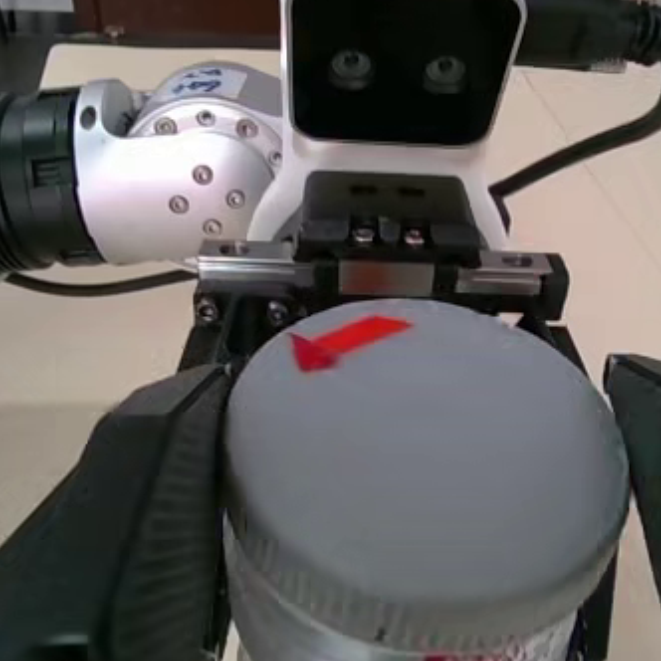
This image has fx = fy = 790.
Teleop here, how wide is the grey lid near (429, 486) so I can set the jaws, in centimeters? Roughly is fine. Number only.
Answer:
4
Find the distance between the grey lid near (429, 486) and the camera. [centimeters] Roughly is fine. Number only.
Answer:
9
